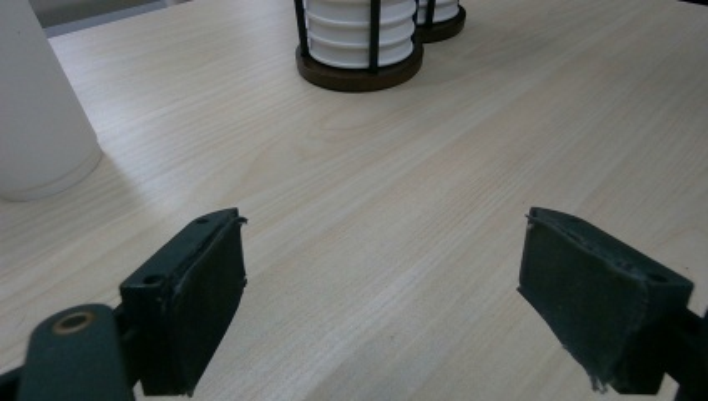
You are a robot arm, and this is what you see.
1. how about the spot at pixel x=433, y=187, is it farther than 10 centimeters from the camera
Yes
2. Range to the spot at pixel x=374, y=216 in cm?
18.3 centimeters
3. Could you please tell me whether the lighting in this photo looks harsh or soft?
Soft and fairly dim
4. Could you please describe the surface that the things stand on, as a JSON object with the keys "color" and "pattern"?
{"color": "pale beige", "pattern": "wood grain"}
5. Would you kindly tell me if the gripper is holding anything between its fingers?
No, nothing
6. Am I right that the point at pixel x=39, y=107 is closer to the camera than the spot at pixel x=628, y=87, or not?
Yes
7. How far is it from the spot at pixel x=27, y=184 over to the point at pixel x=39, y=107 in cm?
4.4 centimeters
